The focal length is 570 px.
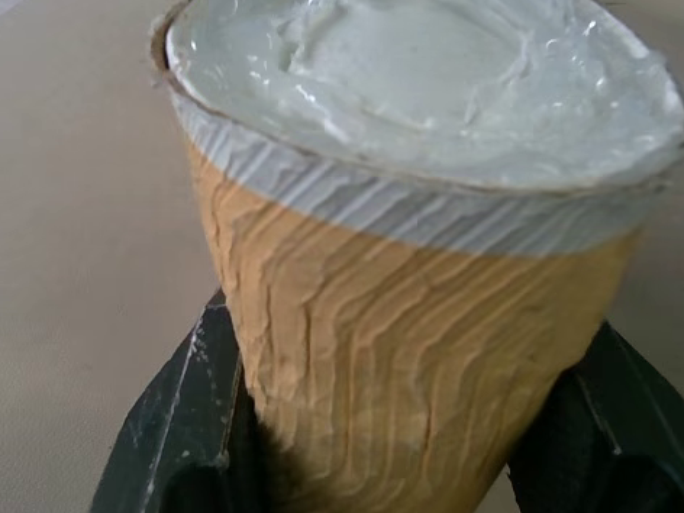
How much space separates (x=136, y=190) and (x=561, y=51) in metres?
0.118

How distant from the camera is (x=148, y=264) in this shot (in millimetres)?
136

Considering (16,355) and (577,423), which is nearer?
(577,423)

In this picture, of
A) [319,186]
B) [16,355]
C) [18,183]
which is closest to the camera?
[319,186]

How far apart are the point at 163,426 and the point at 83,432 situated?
55 millimetres

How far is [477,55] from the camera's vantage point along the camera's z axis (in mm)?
65

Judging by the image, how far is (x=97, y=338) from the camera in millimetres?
120

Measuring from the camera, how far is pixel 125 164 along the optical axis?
15.9 cm

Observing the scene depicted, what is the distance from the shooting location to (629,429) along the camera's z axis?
61 mm

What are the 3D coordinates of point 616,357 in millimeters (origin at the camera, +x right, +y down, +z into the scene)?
(33, 12, 69)

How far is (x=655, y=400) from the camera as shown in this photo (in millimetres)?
64

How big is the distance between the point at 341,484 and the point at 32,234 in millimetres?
110

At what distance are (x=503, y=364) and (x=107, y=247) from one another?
10.9 centimetres

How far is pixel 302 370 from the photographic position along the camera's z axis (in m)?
0.057

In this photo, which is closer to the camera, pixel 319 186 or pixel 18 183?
pixel 319 186

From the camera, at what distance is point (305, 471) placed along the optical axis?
0.208 ft

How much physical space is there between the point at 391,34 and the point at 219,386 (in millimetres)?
44

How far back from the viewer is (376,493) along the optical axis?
62 millimetres

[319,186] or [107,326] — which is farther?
[107,326]

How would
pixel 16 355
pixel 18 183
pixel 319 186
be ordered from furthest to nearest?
1. pixel 18 183
2. pixel 16 355
3. pixel 319 186

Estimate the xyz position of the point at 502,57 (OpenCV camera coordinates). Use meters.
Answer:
(0.018, -0.023, 0.065)

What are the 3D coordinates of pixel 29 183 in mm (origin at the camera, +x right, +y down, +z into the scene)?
(-83, -19, 148)

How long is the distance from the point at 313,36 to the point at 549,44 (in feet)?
0.090
